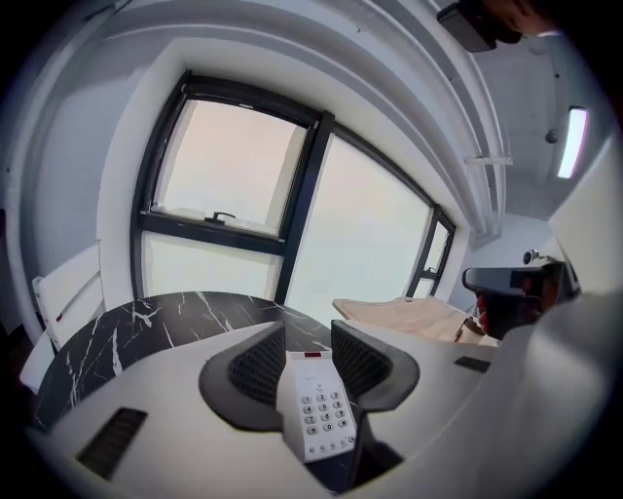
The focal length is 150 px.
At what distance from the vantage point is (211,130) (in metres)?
0.61

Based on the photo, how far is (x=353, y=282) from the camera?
125.2 centimetres

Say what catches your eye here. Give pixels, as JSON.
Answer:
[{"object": "black marble worktop", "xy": [147, 327]}, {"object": "telephone keypad", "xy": [319, 414]}]

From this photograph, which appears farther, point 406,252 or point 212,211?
point 406,252

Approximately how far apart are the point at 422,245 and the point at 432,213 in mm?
413

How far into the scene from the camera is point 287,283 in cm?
91.1

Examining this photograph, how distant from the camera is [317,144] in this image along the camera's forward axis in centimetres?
76.8

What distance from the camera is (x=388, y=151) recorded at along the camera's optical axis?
928 millimetres

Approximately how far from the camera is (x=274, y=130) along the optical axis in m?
0.74

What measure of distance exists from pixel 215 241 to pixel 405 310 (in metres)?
1.18

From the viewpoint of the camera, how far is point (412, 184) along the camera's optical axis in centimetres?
120.0

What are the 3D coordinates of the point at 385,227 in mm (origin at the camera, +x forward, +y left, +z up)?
(1245, -696, 203)

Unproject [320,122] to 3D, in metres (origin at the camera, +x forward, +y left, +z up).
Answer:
(0.738, -0.068, 0.789)

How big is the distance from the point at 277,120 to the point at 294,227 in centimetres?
69.1

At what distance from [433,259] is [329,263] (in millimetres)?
1740

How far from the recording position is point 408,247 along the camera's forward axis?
1.44 metres

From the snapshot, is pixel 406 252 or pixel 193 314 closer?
pixel 193 314

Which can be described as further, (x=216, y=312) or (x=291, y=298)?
(x=291, y=298)
